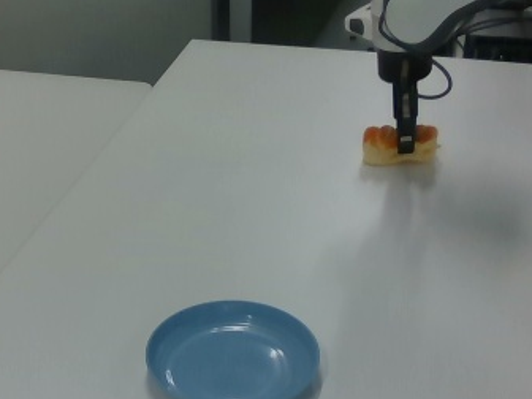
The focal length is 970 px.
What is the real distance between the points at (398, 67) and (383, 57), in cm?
2.4
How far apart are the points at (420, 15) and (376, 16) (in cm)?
16.4
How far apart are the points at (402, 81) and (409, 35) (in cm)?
18.1
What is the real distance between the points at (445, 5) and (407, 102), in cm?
24.5
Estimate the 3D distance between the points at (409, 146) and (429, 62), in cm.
13.6
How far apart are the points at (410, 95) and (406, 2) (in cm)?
22.6
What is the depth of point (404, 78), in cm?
135.8
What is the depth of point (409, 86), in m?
1.365
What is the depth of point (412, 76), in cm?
135.6
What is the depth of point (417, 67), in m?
1.348
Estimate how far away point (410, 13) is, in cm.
116.7
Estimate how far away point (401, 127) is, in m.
1.392
